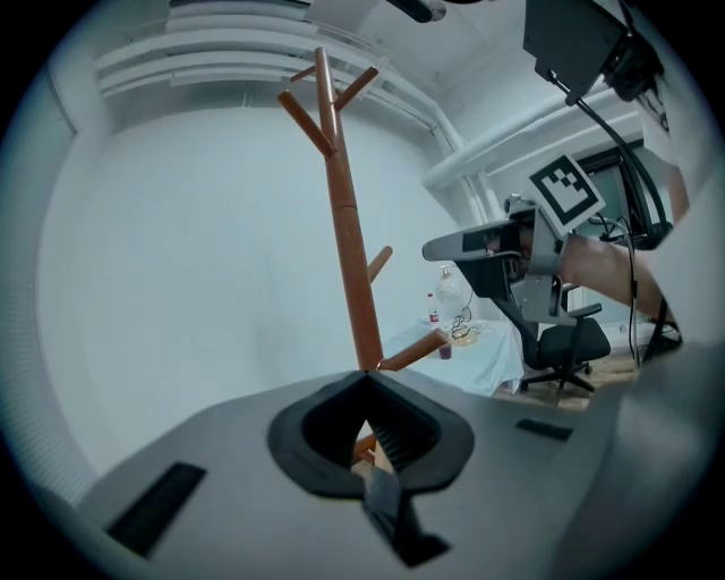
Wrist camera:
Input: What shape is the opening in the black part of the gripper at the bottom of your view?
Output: It is roughly a teardrop, pointed at the top.
Input: Check the photo: how much farther is the spot at pixel (454, 335) than the spot at pixel (241, 326)? Reply in plain English.
Output: It's 16.2 cm farther away.
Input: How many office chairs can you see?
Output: One
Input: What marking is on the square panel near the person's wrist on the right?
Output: It has a blocky black and white pattern, like a fiducial marker.
Input: Do you think the rack pole at (346, 228) or the spot at pixel (409, 179) is closer to the camera? Reply in plain English.
Output: The nearer one is the rack pole at (346, 228).
